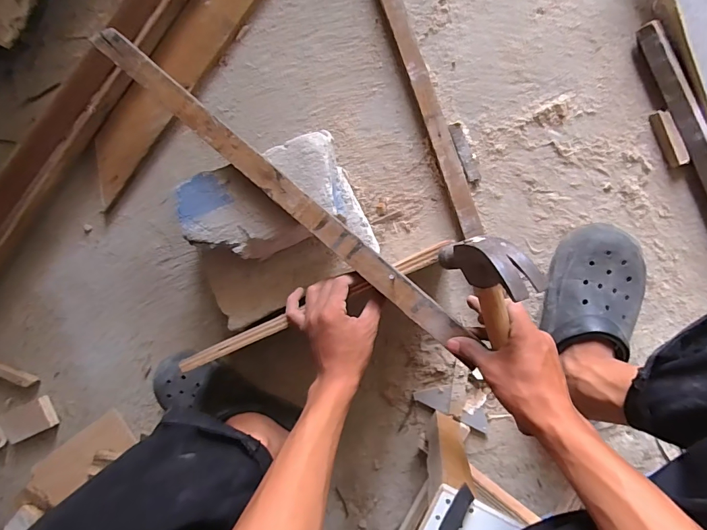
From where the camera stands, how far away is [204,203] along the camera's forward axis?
501mm

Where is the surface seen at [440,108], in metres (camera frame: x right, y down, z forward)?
(0.125, -0.226, 0.571)

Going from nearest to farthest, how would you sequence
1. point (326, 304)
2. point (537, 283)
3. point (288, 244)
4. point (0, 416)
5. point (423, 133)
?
point (537, 283) < point (326, 304) < point (288, 244) < point (423, 133) < point (0, 416)

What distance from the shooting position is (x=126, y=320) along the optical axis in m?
0.685

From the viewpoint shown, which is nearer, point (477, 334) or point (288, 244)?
point (477, 334)

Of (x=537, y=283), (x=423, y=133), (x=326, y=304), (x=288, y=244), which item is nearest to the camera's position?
(x=537, y=283)

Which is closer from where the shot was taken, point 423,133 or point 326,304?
point 326,304

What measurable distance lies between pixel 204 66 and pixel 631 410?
0.736 metres

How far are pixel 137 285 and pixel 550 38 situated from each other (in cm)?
74.7

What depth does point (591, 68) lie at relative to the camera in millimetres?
553

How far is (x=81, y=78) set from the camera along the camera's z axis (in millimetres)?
623

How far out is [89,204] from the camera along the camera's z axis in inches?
26.73

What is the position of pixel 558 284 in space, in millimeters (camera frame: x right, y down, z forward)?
(279, 26, 540)

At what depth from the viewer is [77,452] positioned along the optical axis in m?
0.671

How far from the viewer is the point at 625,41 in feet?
1.786

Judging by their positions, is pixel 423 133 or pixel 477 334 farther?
pixel 423 133

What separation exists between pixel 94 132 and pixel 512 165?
2.184 feet

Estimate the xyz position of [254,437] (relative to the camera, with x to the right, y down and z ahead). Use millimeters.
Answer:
(-134, 235, 538)

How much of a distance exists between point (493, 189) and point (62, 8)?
755mm

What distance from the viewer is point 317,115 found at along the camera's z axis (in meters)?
0.616

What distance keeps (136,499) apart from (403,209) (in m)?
0.474

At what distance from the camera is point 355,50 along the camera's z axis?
601 millimetres

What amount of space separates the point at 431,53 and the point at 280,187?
1.059 ft
